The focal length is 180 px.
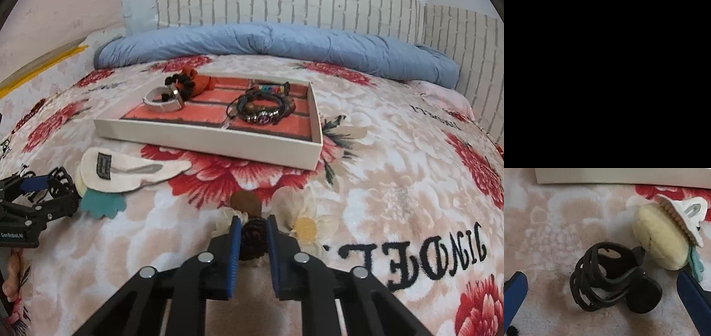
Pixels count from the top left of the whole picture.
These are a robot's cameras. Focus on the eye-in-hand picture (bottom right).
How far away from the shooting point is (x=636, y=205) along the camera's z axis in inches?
7.08

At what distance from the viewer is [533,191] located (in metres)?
0.171

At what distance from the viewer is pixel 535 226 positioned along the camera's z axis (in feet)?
0.494

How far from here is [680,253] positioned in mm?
117

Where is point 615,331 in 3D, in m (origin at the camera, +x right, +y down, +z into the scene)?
(0.006, 0.054, 0.115)

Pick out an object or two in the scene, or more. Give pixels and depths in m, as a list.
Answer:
- white tray (630, 172): 0.177 m

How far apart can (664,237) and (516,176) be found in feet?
0.575

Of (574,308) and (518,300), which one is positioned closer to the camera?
(518,300)

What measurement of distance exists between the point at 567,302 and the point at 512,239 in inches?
2.80

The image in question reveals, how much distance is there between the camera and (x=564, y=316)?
11.6 centimetres

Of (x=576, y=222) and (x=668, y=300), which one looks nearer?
(x=668, y=300)

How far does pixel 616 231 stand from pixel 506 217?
0.103 meters

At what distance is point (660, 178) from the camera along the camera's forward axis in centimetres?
18.9

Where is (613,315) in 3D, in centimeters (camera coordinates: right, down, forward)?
(0.4, 4.4, 12.0)

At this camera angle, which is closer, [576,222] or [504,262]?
[504,262]

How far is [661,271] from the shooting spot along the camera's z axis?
0.468 feet

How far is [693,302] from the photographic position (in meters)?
0.092
